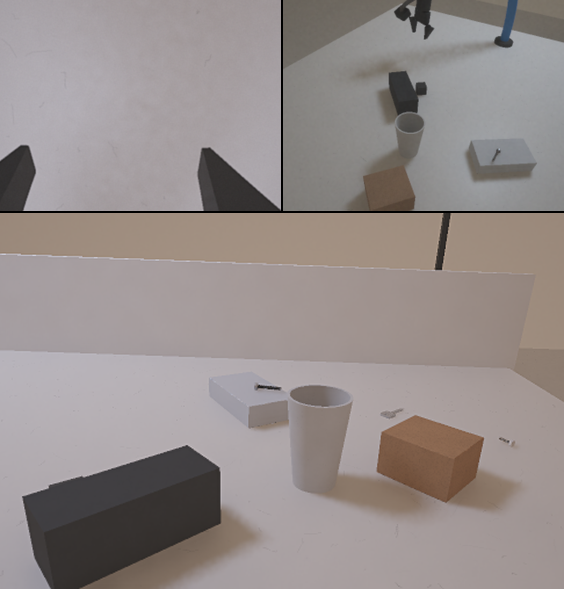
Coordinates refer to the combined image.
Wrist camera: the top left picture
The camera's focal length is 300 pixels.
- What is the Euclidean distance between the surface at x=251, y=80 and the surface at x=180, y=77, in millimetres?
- 58 mm.
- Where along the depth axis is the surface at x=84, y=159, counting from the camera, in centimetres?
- 26.0 cm.
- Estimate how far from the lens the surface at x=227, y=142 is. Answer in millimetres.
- 256 mm.
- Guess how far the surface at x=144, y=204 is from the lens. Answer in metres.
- 0.291 m.
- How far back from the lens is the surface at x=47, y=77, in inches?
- 8.7 in.
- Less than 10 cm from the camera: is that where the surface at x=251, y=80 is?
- No.
